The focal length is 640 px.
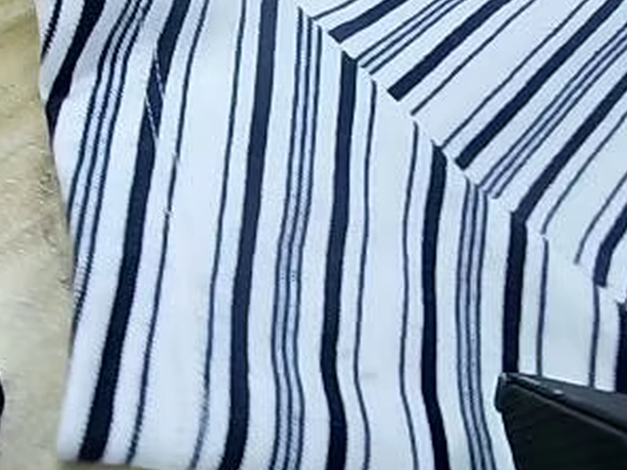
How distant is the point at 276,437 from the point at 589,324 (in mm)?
74

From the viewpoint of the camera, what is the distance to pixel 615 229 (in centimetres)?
15.3

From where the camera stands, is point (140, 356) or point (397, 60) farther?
point (397, 60)

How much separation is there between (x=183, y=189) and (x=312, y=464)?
0.175 feet

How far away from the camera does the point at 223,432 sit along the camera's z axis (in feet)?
0.327

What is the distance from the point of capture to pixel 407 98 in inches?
5.80

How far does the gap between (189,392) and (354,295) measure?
0.036 metres

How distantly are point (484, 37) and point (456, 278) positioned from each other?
65mm

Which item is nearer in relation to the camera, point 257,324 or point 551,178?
point 257,324

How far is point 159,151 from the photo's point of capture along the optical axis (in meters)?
0.118

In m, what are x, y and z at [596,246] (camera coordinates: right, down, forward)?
(0.062, 0.003, 0.148)

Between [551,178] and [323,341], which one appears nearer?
[323,341]

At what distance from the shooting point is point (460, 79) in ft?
0.512

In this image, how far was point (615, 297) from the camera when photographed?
14.3 cm

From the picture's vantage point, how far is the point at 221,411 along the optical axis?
3.97 inches

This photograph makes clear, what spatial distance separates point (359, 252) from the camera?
0.123 metres

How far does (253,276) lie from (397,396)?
0.034 meters

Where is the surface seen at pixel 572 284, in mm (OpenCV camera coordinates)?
(55, 11, 141)

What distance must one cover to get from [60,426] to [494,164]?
0.346 ft

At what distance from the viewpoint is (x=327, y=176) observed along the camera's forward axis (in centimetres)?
12.8

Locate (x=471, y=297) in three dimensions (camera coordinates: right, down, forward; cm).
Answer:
(3.1, 1.3, 13.0)
